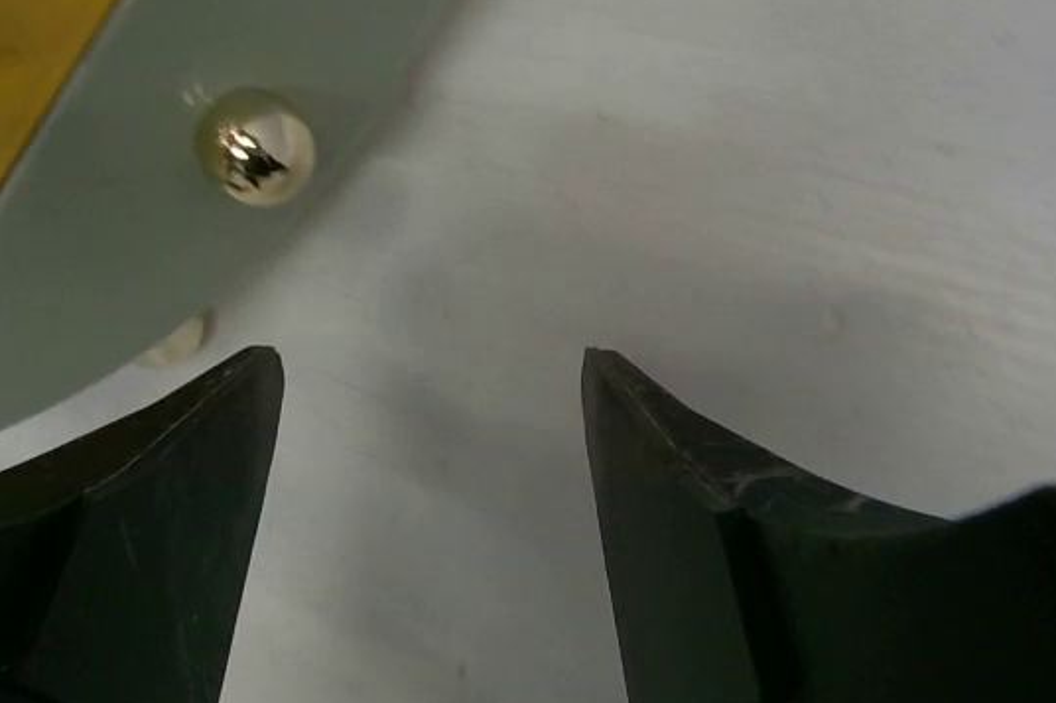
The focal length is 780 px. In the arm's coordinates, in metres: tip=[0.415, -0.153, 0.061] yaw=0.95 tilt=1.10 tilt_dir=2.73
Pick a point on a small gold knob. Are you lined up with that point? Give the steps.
Small gold knob: pixel (259, 154)
Spot straight below the gripper: (503, 376)
Gap right in the image ≈ -0.020 m
Gap up in the image ≈ 0.037 m
Image right, in the arm's axes = (cos(yaw), sin(yaw)) = (cos(0.95), sin(0.95)) = (0.582, 0.813)
Image up, in the arm's axes = (-sin(yaw), cos(yaw)) = (-0.813, 0.582)
Move = gap right · image right + gap up · image up = -0.020 · (0.582, 0.813) + 0.037 · (-0.813, 0.582) = (-0.042, 0.005) m
New position = tip + move = (0.415, -0.153) + (-0.042, 0.005) = (0.373, -0.148) m
Distance to move = √((-0.042)² + 0.005²) = 0.042 m
Lined up (within 0.02 m)? 0.042 ≥ 0.02, so no
